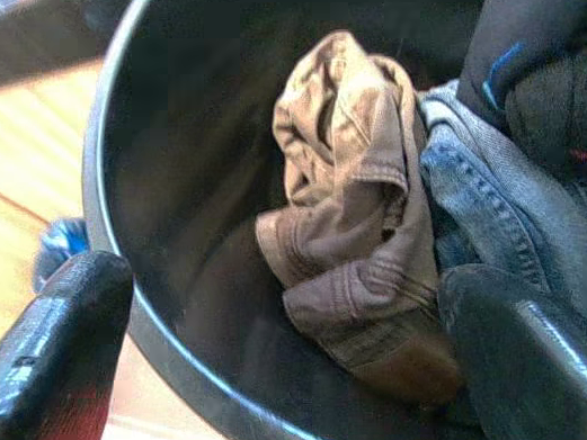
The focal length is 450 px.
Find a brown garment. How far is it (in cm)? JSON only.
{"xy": [348, 250], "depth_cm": 24.1}
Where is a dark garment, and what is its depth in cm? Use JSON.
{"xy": [553, 104], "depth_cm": 19.6}
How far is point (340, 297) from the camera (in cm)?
23.1
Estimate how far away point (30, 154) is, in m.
0.832
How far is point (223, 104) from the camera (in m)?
0.275
